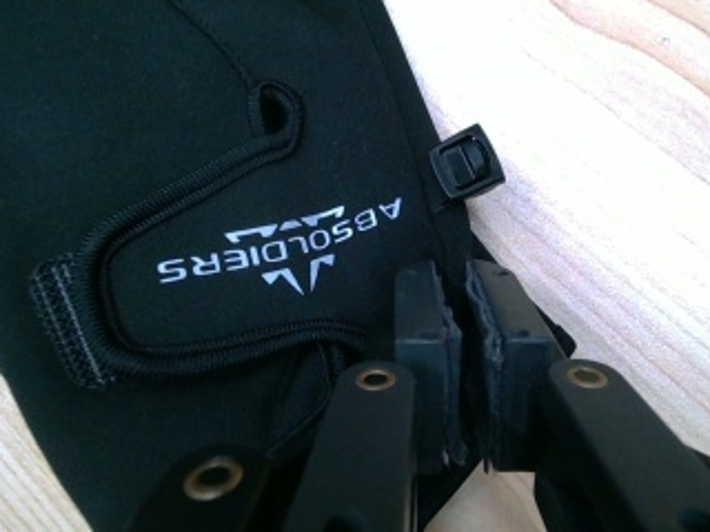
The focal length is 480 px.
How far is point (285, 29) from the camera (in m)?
0.094
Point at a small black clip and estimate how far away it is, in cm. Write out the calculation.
Position in the image: (464, 160)
Opposite edges: (452, 135), (479, 194)
Span in the image = sqrt((479 - 452)^2 + (194 - 135)^2) = 65 px
Actual span: about 1.2 cm
Distance = focal length * actual span / span in the image = 480 * 1.2 / 65 = 8.9 cm
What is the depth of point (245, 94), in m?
0.092
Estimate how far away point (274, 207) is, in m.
0.088
